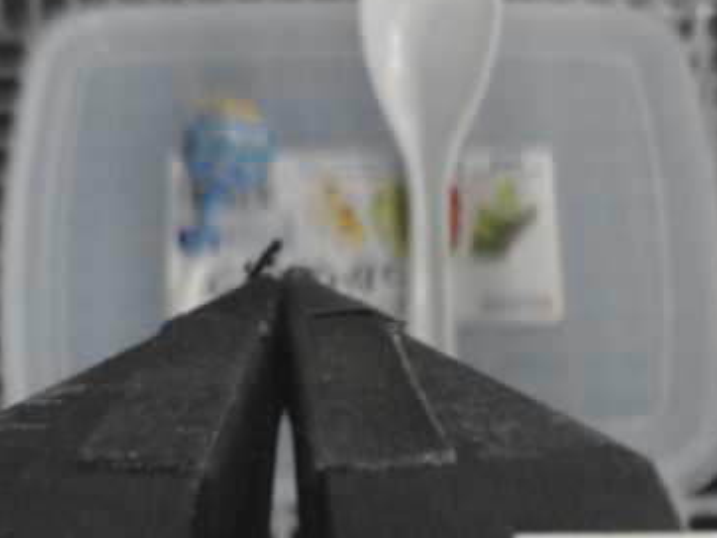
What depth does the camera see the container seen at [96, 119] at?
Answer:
The depth is 379 millimetres.
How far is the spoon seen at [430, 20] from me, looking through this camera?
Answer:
About 374 millimetres from the camera.
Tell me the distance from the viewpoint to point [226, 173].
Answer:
Approximately 352 millimetres.
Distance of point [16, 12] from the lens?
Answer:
About 486 millimetres.
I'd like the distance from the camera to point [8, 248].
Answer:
It's about 367 millimetres away.
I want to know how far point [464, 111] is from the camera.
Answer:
362 millimetres.
